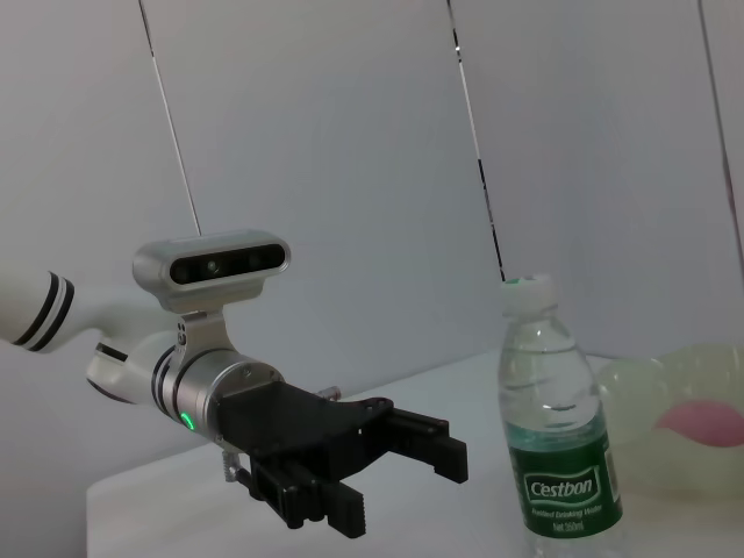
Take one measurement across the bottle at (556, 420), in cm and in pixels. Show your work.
Actual span ~ 5.9 cm
Opposite edges: (504, 431), (602, 412)
Span in pixels = sqrt((602 - 504)**2 + (431 - 412)**2) = 100 px
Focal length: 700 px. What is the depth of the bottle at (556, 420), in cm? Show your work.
Distance = focal length * actual span / span in pixels = 700 * 5.9 / 100 = 41.3 cm
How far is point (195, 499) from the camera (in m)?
0.701
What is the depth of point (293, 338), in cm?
92.8
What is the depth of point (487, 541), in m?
0.490
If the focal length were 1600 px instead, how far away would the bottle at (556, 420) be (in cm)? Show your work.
Distance = focal length * actual span / span in pixels = 1600 * 5.9 / 100 = 94.4 cm
